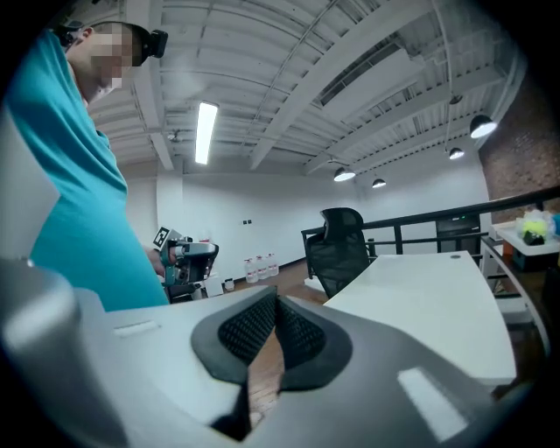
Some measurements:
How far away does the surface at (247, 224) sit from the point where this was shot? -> 334.8 centimetres or so.
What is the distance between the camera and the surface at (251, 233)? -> 336.6 centimetres, roughly.
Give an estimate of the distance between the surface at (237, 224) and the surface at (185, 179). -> Roughly 172.1 centimetres.
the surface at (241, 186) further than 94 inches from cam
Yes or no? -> yes
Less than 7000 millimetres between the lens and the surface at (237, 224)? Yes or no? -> yes
